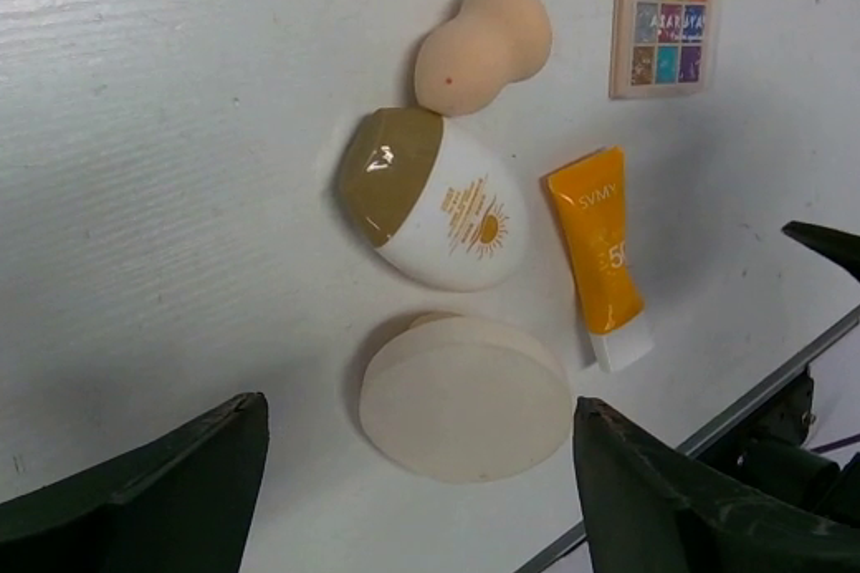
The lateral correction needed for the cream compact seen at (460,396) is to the right.
